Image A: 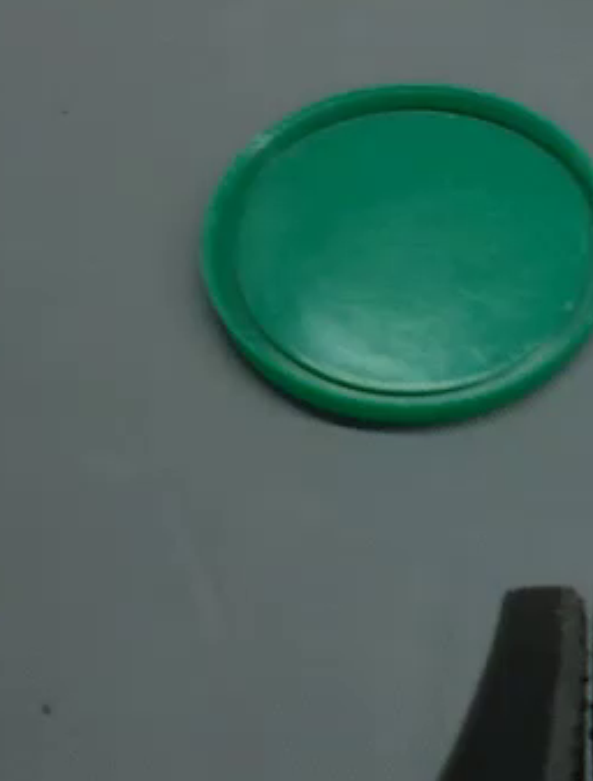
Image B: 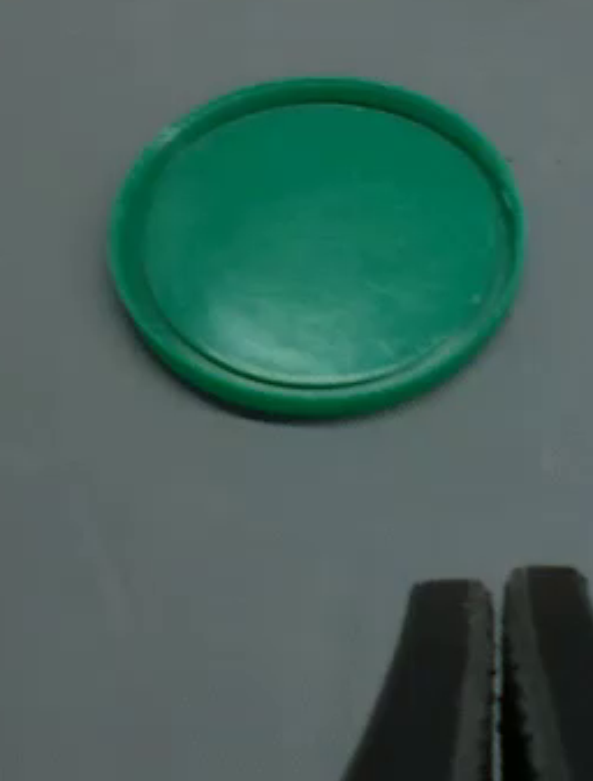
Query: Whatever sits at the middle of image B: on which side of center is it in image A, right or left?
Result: Right.
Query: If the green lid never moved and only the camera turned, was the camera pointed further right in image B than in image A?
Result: Yes.
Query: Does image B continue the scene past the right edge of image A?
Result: Yes.
